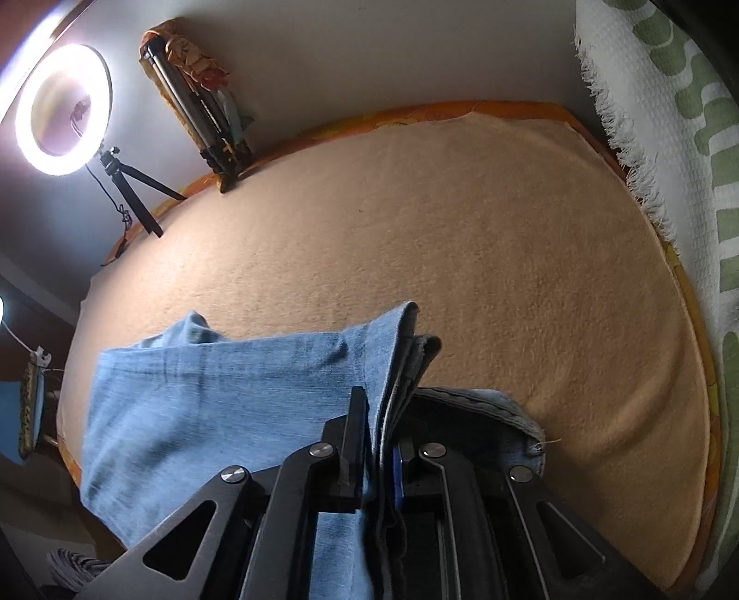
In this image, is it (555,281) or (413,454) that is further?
(555,281)

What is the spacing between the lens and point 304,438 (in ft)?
0.472

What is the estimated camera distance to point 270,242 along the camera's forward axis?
0.255 meters

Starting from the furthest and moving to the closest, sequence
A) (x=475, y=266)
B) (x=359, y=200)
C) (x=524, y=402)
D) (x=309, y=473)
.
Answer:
(x=359, y=200), (x=475, y=266), (x=524, y=402), (x=309, y=473)

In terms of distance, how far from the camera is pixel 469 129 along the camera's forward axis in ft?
0.806

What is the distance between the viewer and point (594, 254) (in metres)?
0.155

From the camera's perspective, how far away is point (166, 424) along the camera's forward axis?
6.98 inches

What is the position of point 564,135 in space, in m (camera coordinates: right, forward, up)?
(0.230, 0.222, 0.218)

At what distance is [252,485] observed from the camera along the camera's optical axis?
0.066 m

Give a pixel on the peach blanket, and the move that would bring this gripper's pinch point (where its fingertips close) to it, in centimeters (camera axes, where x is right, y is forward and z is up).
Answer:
(439, 230), offset (5.2, 7.7, 10.5)

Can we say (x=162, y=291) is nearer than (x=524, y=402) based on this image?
No

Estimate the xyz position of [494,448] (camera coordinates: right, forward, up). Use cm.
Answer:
(5.9, 11.4, -6.2)

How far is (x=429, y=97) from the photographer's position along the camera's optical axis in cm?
30.9

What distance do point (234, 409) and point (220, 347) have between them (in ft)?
0.145

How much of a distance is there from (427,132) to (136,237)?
612 millimetres

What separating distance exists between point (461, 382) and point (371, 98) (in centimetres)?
40.3

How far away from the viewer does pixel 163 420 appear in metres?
0.180

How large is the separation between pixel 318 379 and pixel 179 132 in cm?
51.1
